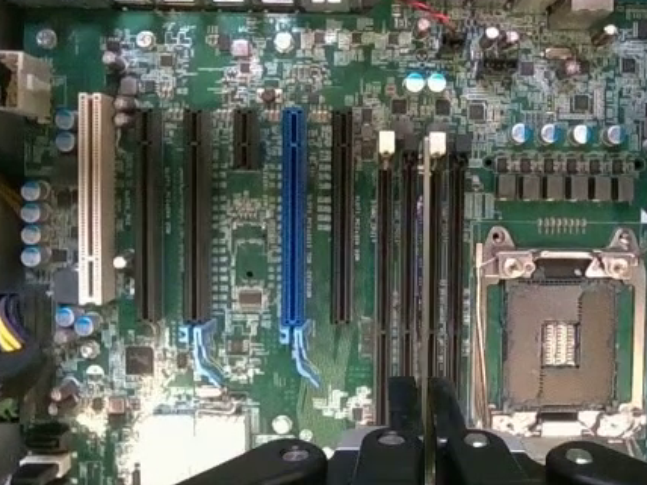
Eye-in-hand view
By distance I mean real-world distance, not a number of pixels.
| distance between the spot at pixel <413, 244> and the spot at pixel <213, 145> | 0.095 meters |
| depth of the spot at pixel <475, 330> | 0.256 meters |
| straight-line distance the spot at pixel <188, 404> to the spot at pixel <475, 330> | 0.129 meters |
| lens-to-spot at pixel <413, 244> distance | 0.253 meters |
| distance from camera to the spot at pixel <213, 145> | 0.257 meters |
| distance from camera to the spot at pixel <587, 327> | 0.252 meters |
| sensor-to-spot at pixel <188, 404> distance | 0.266 meters |
